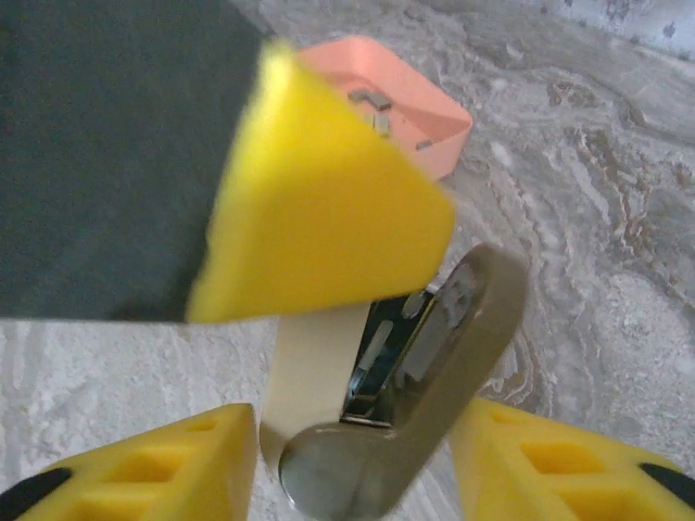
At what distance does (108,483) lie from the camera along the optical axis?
62mm

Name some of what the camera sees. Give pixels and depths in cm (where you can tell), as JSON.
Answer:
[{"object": "tray", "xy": [429, 137]}, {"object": "stapler", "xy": [457, 331], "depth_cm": 7.0}, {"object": "staples", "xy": [371, 101], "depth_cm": 40.2}]

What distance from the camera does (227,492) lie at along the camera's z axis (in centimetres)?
7.5

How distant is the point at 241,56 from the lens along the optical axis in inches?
1.83

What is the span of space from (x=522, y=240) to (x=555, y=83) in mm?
218

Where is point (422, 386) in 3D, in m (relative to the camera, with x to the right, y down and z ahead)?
(0.013, 0.022, 0.074)

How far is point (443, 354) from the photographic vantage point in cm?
7.2

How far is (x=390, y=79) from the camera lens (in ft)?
1.282

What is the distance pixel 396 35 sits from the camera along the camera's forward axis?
49.5 cm

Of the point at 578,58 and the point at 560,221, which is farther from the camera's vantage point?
the point at 578,58

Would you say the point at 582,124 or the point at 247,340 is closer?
the point at 247,340

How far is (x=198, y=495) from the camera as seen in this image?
62 millimetres

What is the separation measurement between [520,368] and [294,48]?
426 millimetres

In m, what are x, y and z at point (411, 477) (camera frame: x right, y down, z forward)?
(0.012, 0.041, 0.080)

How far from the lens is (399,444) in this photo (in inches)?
3.05

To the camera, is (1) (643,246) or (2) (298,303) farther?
(1) (643,246)

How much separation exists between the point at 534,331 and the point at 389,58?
27.1 centimetres

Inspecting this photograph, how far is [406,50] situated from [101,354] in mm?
422
